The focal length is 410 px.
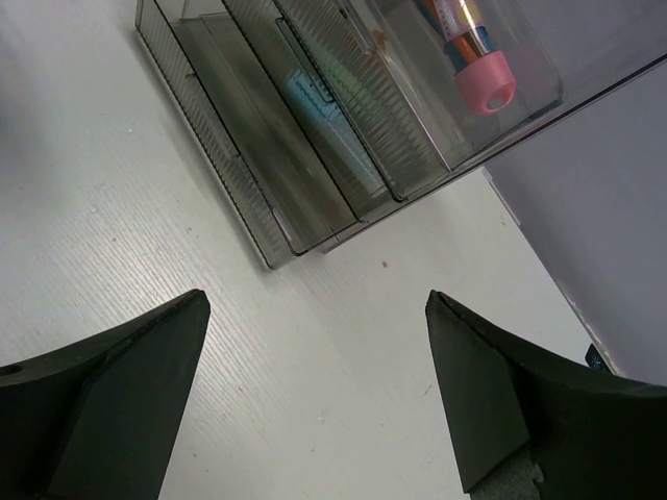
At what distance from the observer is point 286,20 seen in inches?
11.10

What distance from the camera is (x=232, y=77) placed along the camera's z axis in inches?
14.65

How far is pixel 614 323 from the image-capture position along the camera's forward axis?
1.789 feet

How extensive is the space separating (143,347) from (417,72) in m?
0.336

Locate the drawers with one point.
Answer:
(261, 178)

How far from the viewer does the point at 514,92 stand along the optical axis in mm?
328

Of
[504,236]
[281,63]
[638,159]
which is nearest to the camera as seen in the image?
[281,63]

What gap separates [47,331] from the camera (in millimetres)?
257

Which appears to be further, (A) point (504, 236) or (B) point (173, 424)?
(A) point (504, 236)

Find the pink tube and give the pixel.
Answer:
[482, 75]

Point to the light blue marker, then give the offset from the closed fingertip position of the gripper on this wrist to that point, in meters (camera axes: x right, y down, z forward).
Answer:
(318, 110), offset (-0.005, -0.128, 0.162)

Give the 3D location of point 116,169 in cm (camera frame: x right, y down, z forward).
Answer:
(-16.3, -6.5, 30.4)

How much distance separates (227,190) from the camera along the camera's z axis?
33.6 cm

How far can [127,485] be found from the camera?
0.308 feet

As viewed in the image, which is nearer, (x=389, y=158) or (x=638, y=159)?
(x=389, y=158)

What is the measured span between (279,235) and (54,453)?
0.238 metres

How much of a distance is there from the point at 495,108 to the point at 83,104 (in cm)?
32.2

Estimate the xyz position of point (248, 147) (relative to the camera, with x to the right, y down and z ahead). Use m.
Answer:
(-0.076, -0.097, 0.362)

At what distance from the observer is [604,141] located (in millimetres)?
439

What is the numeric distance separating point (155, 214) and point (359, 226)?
15.7 cm

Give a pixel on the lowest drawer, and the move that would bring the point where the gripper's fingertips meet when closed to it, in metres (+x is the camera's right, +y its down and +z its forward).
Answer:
[225, 156], offset (-0.077, -0.093, 0.163)
